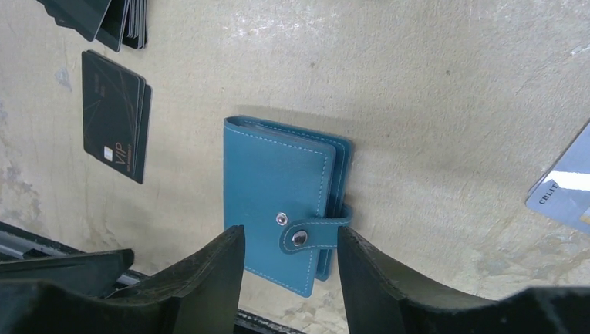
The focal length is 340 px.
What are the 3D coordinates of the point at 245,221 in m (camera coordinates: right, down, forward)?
(-0.032, 0.036, 0.218)

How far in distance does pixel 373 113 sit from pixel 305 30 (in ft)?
0.19

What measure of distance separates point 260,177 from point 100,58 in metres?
0.15

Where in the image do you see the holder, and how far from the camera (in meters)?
[273, 180], 0.195 meters

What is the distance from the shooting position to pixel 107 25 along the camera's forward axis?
0.683ft

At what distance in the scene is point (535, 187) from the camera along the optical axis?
0.16 meters

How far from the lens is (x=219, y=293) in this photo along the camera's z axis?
0.10 metres

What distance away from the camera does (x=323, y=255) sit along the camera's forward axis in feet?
0.70

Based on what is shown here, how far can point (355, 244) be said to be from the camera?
0.11 metres

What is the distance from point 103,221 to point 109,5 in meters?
0.20

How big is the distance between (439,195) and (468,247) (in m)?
0.04

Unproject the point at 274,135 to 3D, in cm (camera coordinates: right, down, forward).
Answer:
(-1.1, -1.7, 18.6)

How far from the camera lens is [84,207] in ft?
1.04

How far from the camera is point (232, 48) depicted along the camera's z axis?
0.20 m

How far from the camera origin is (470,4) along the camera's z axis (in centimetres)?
14.8

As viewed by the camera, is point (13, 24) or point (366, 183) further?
point (13, 24)

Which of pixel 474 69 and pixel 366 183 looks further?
pixel 366 183

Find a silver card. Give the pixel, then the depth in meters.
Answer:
[578, 188], 0.155 meters

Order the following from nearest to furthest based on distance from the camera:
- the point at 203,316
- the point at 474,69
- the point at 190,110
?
the point at 203,316 → the point at 474,69 → the point at 190,110
